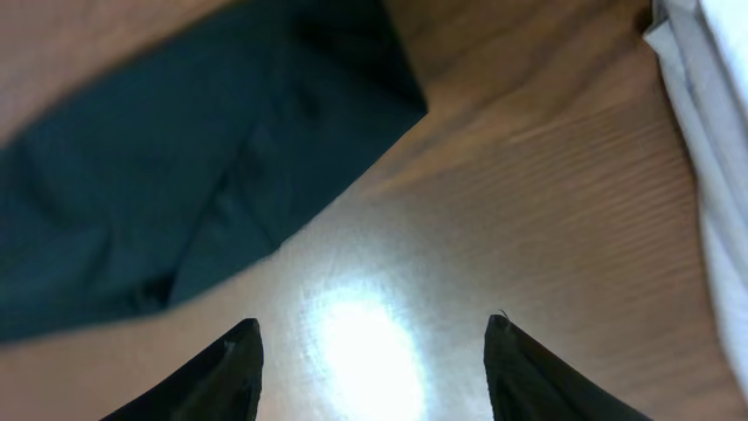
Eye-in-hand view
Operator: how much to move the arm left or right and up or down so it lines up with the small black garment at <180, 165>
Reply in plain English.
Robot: 3.7 inches to the left and 0.5 inches up in the gripper's frame.
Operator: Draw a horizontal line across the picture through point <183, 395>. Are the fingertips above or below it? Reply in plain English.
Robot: In the picture, the fingertips are above point <183, 395>.
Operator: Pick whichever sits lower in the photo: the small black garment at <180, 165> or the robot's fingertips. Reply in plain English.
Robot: The robot's fingertips are lower in the photo.
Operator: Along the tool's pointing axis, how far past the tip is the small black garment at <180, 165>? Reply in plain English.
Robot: Looks like 4.2 inches.
